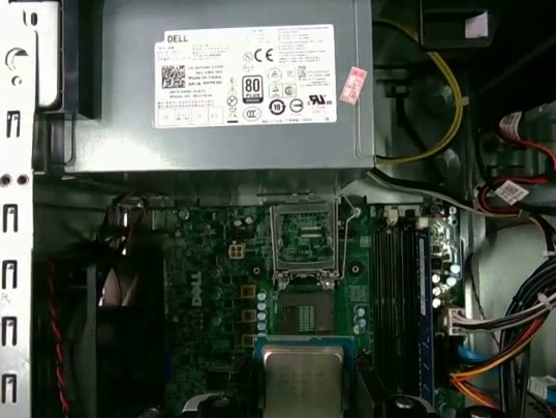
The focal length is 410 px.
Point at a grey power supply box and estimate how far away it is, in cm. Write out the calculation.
Position in the image: (225, 79)
Edges: (102, 92), (372, 87)
Apparent size = √((372 - 102)² + (92 - 87)²) = 270 px
Physical size ≈ 11.6 cm
Depth = focal length · physical size / apparent size = 410 · 11.6 / 270 = 17.6 cm
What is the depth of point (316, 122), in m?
0.173
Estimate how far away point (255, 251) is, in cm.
31.3
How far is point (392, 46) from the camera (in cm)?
27.2
